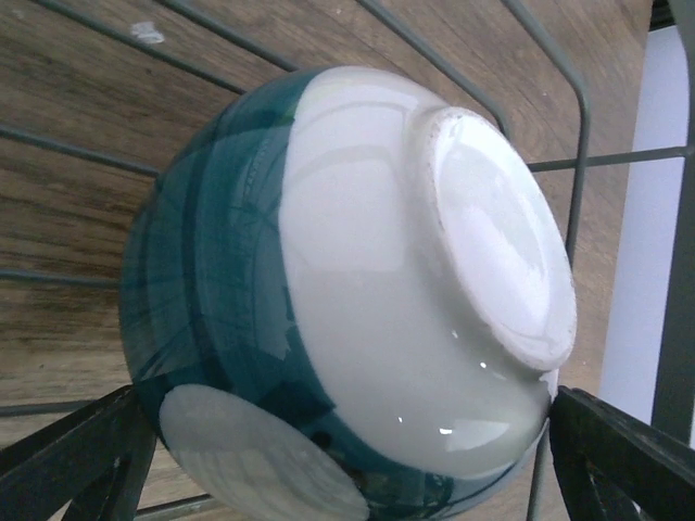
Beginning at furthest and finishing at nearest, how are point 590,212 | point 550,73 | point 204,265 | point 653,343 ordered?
point 653,343 → point 590,212 → point 550,73 → point 204,265

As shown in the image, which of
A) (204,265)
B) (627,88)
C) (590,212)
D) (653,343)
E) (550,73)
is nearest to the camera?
(204,265)

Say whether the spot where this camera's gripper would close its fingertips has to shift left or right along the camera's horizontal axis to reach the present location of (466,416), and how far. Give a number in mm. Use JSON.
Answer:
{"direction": "right", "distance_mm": 18}

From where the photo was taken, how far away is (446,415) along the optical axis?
6.7 cm

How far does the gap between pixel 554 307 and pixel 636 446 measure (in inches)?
1.12

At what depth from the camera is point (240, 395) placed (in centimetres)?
6.4

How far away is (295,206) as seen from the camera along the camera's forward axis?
0.212ft

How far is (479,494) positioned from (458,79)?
8.24 inches

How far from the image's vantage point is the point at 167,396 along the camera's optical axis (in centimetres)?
7.2

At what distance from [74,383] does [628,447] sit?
0.431ft

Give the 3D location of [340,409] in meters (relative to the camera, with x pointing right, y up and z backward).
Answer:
(-0.001, -0.022, -0.062)

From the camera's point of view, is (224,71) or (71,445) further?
(224,71)

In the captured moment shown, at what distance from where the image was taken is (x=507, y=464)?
0.247ft

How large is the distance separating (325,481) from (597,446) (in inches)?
1.95

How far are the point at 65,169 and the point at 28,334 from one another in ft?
0.15

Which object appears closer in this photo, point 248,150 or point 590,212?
point 248,150

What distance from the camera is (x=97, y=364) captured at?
0.396ft

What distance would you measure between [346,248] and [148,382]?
4.4cm

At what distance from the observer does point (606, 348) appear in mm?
483

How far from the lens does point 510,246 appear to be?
0.268 ft

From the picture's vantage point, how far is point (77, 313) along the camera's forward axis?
11.6cm

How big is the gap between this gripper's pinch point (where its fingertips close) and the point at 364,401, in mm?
35

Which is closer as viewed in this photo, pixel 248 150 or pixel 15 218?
pixel 248 150

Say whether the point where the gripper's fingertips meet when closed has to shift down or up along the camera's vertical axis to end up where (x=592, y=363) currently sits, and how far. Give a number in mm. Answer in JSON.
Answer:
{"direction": "down", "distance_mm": 68}

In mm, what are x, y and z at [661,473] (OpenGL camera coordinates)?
(46, -31, -61)

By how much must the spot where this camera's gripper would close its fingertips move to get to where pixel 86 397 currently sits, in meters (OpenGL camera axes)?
(-0.075, -0.005, -0.024)

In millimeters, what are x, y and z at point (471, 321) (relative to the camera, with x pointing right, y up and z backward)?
(20, -10, -68)
